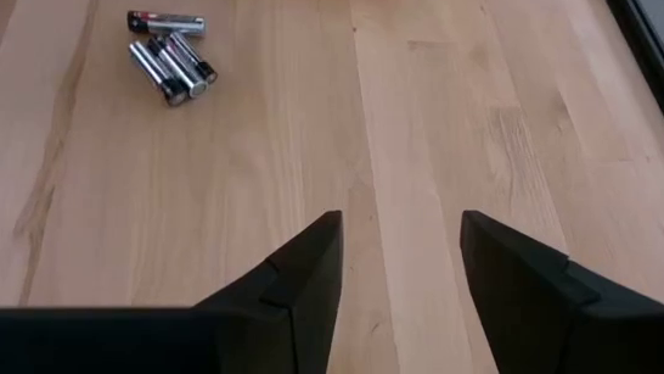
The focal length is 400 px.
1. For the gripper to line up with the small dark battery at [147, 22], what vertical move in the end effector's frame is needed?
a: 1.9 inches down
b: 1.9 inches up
b
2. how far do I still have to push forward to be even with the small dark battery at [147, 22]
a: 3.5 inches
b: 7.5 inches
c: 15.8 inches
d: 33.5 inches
b
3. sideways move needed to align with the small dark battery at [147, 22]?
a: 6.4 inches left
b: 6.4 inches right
a
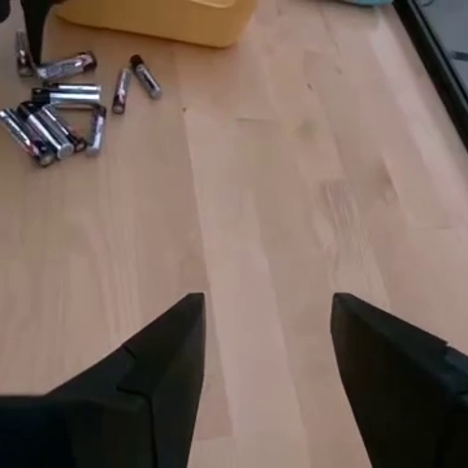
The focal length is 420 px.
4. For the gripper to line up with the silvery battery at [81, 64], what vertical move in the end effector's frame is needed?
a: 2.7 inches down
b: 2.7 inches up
b
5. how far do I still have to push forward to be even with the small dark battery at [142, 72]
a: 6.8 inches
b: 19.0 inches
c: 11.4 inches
c
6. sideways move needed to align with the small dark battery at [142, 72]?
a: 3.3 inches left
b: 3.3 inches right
a
